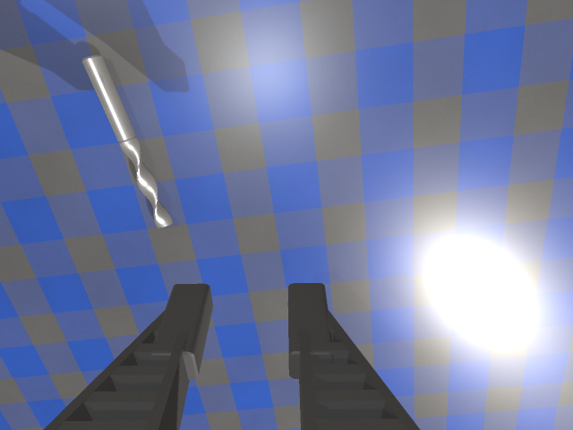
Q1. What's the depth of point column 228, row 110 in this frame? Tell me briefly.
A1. The depth at point column 228, row 110 is 15.6 cm.

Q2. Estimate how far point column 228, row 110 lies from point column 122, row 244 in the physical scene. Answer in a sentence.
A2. Point column 122, row 244 and point column 228, row 110 are 8.5 cm apart.

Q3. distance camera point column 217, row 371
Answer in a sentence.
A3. Relative to the camera, point column 217, row 371 sits at a depth of 21.5 cm.

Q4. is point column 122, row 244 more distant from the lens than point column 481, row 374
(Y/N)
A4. N

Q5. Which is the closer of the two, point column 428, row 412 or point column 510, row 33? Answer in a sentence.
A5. Of point column 428, row 412 and point column 510, row 33, nearest the camera position is point column 510, row 33.

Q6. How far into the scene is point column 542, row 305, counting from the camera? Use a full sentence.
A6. The distance between the camera and point column 542, row 305 comes out to 19.3 cm.

